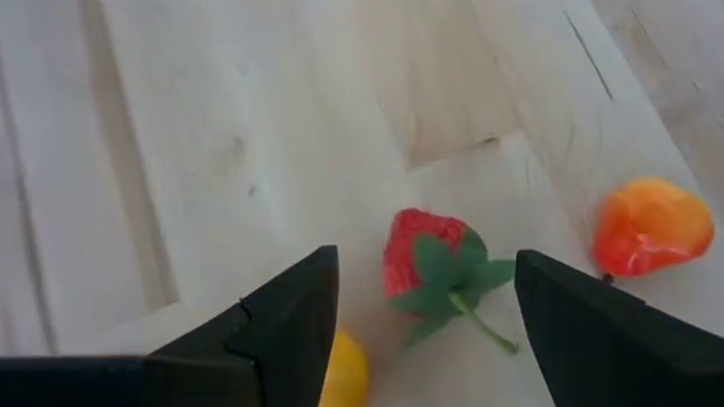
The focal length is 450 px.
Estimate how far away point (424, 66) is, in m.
0.164
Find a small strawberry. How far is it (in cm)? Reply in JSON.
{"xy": [441, 272], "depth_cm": 11.6}
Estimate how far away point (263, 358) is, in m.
0.060
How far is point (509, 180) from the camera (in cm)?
15.2
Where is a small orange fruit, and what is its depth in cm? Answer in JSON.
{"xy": [654, 233], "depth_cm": 12.4}
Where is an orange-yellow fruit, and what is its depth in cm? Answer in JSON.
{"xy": [346, 384], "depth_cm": 11.8}
